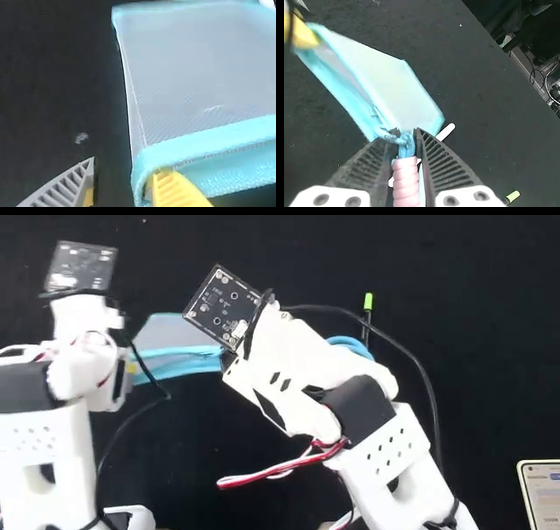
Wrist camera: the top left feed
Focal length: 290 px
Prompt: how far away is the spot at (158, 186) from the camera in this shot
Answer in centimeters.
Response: From the lens, the spot at (158, 186) is about 10.5 centimeters away.

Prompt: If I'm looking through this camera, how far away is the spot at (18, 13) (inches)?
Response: The spot at (18, 13) appears at a camera distance of 11.8 inches.

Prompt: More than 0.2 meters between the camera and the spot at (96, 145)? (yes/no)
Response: yes

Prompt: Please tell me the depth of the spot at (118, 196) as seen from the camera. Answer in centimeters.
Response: The depth of the spot at (118, 196) is 28.2 centimeters.

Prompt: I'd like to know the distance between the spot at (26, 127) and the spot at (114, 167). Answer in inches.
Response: The spot at (26, 127) and the spot at (114, 167) sit about 4.0 inches from each other.

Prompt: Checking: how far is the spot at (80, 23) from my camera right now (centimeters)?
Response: In camera coordinates, the spot at (80, 23) has a depth of 29.5 centimeters.

